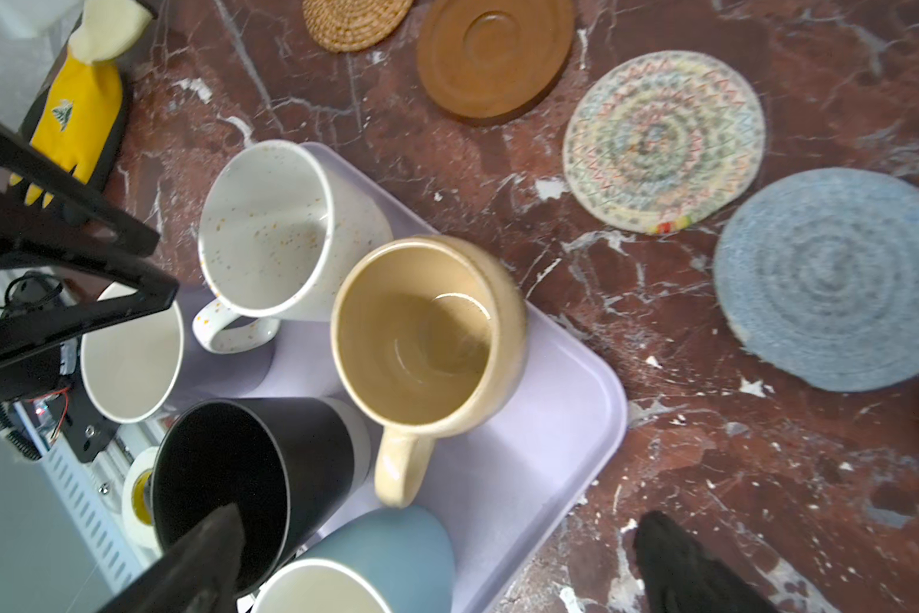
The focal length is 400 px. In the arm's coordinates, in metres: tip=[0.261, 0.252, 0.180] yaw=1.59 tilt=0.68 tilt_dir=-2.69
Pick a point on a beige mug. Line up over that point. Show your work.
Beige mug: pixel (429, 310)
Where the gripper would land: (520, 424)
Error right in the picture ≈ -0.053 m
Error up in the picture ≈ 0.067 m
Picture right, in the arm's axes = (cos(yaw), sin(yaw)) = (cos(1.59), sin(1.59)) = (-0.019, 1.000)
Picture up, in the arm's axes = (-sin(yaw), cos(yaw)) = (-1.000, -0.019)
Move = error right · picture right + error up · picture up = -0.053 · (-0.019, 1.000) + 0.067 · (-1.000, -0.019) = (-0.066, -0.054) m
Goal = tip + move = (0.261, 0.252) + (-0.066, -0.054) = (0.195, 0.198) m
Length of the move = √((-0.066)² + (-0.054)²) = 0.085 m
Lined up before the move (within 0.02 m)? 0.085 ≥ 0.02, so no
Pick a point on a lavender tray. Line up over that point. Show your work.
Lavender tray: pixel (512, 472)
Where the gripper would land: (520, 424)
Error right in the picture ≈ -0.006 m
Error up in the picture ≈ -0.028 m
Picture right, in the arm's axes = (cos(yaw), sin(yaw)) = (cos(1.59), sin(1.59)) = (-0.019, 1.000)
Picture up, in the arm's axes = (-sin(yaw), cos(yaw)) = (-1.000, -0.019)
Move = error right · picture right + error up · picture up = -0.006 · (-0.019, 1.000) + (-0.028) · (-1.000, -0.019) = (0.028, -0.005) m
Goal = tip + move = (0.261, 0.252) + (0.028, -0.005) = (0.289, 0.247) m
Length of the move = √(0.028² + (-0.005)²) = 0.028 m
Lined up before the move (within 0.02 m)? 0.028 ≥ 0.02, so no
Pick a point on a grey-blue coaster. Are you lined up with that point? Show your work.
Grey-blue coaster: pixel (842, 256)
Where the gripper would land: (520, 424)
Error right in the picture ≈ 0.168 m
Error up in the picture ≈ 0.088 m
Picture right, in the arm's axes = (cos(yaw), sin(yaw)) = (cos(1.59), sin(1.59)) = (-0.019, 1.000)
Picture up, in the arm's axes = (-sin(yaw), cos(yaw)) = (-1.000, -0.019)
Move = error right · picture right + error up · picture up = 0.168 · (-0.019, 1.000) + 0.088 · (-1.000, -0.019) = (-0.091, 0.166) m
Goal = tip + move = (0.261, 0.252) + (-0.091, 0.166) = (0.170, 0.418) m
Length of the move = √((-0.091)² + 0.166²) = 0.189 m
Lined up (within 0.02 m)? 0.189 ≥ 0.02, so no
